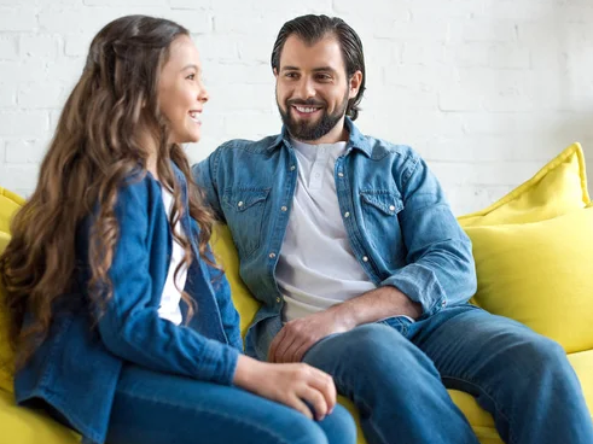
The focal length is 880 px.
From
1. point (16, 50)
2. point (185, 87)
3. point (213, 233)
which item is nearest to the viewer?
point (185, 87)

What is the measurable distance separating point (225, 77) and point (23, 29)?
594 millimetres

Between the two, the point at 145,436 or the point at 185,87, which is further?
the point at 185,87

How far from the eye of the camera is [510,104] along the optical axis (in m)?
2.92

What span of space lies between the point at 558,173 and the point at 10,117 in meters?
1.52

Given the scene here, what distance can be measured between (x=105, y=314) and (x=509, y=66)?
6.69ft

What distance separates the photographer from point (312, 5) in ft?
9.03

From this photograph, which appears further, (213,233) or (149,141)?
(213,233)

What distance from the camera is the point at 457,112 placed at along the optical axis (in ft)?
9.42

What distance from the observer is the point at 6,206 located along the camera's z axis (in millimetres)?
1840

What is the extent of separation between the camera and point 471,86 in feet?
9.49

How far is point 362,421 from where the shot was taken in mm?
1520

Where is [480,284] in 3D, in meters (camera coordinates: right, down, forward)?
(0.43, 0.15, 2.08)

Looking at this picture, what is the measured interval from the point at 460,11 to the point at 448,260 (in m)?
1.28

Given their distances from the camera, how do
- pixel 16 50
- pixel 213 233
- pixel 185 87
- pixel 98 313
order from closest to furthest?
pixel 98 313, pixel 185 87, pixel 213 233, pixel 16 50

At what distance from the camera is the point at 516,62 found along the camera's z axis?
2936mm

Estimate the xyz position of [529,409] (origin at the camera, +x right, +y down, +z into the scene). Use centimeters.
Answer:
(39, 31, 148)

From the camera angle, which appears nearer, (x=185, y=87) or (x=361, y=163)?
(x=185, y=87)

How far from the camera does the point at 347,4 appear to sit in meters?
2.79

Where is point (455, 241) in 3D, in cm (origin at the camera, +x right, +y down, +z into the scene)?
(35, 4, 195)

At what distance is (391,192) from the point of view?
6.67 ft

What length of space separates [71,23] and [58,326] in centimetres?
148

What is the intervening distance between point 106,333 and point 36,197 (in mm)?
275
